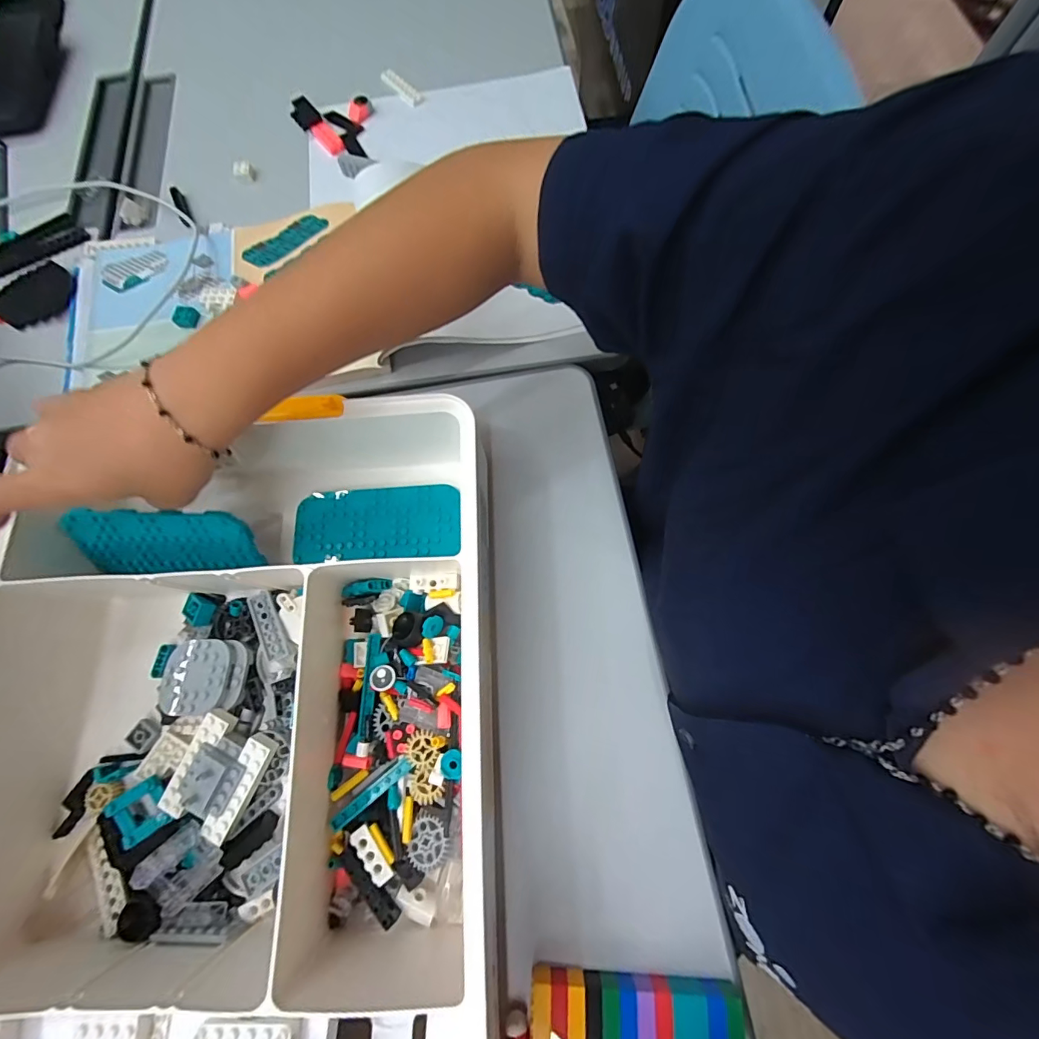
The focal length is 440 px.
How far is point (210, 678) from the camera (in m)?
0.29
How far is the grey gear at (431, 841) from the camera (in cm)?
25.7
